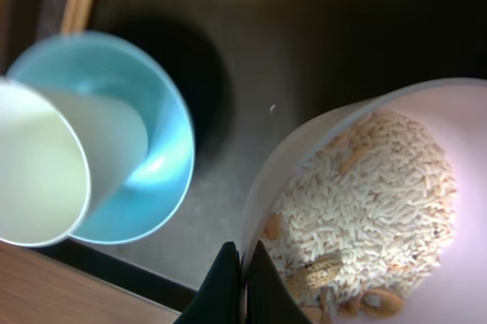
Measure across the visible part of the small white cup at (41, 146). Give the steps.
True size ≈ 7.3 cm
Opposite edges: (22, 245), (52, 90)
Apparent size = √((52 - 22)² + (245 - 90)²) = 158 px
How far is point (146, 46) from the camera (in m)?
0.197
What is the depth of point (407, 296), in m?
0.126
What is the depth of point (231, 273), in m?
0.074
